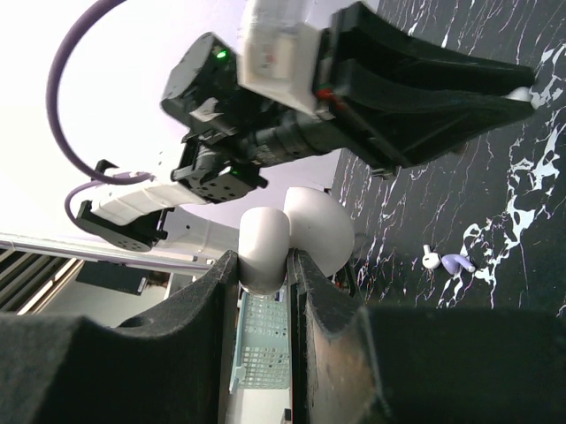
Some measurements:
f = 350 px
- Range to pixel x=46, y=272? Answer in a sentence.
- Pixel x=46, y=272 sits about 300.4 centimetres away.
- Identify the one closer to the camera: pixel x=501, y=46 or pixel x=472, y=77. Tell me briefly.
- Closer: pixel x=472, y=77
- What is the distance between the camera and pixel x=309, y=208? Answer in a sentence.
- I'd say 14.9 centimetres.
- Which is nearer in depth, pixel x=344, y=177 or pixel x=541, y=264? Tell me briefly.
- pixel x=541, y=264
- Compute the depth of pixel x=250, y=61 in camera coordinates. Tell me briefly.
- Maybe 17.9 centimetres.
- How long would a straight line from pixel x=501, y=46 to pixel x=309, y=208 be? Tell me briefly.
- About 25.4 centimetres.
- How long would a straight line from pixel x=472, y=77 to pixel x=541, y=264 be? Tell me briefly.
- Around 12.2 centimetres, point to point.
